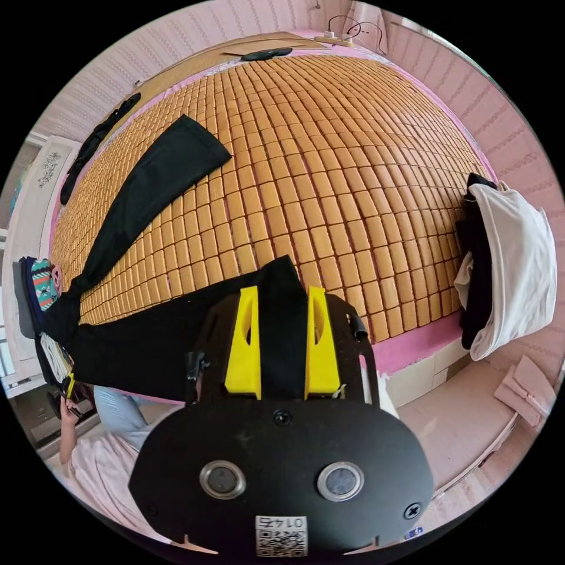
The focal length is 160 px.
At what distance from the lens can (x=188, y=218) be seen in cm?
18.5

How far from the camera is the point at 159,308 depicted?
0.191 metres

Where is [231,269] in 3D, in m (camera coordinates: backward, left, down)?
(-0.179, 0.059, -0.020)

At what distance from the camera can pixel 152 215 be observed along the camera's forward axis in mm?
187

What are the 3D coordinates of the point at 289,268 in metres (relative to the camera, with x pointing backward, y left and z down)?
(-0.173, -0.006, -0.020)

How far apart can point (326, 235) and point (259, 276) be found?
0.278ft

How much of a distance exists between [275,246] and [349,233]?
8.3cm

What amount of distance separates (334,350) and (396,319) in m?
0.142

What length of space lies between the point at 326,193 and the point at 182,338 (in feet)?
0.839

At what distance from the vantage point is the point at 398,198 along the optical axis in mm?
155

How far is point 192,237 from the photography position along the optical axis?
0.185 metres

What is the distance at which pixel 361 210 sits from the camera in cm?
16.3

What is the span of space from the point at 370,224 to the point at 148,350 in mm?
358

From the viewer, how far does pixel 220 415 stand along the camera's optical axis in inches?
1.67

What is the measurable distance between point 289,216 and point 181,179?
17.4cm

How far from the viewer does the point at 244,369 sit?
2.49 inches

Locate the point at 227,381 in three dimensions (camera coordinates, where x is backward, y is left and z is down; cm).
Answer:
(-5.8, 2.3, 3.8)

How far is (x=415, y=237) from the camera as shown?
0.512 feet
